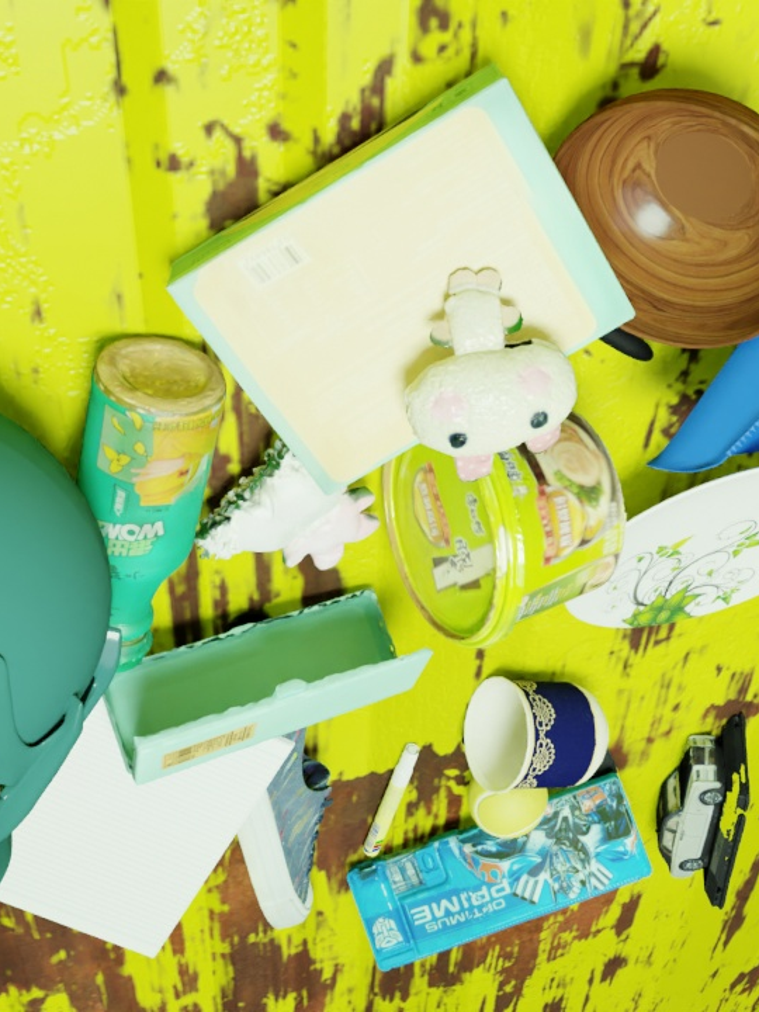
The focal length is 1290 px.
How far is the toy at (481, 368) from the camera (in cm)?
64.7
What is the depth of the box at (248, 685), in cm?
78.7
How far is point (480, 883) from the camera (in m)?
1.079
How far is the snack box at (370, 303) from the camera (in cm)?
65.8
